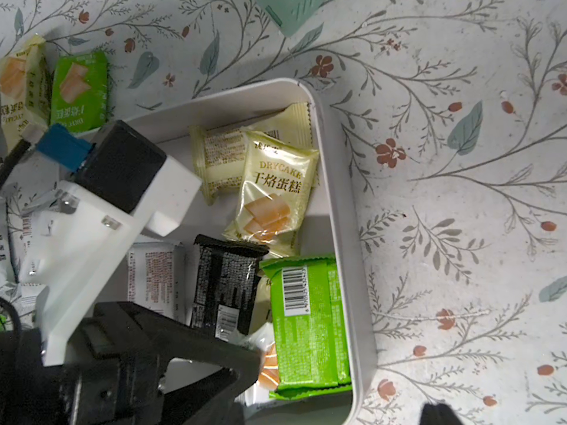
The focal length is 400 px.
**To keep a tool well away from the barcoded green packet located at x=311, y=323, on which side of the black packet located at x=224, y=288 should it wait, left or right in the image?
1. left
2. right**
1

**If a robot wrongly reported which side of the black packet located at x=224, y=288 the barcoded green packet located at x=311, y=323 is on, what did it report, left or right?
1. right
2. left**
2

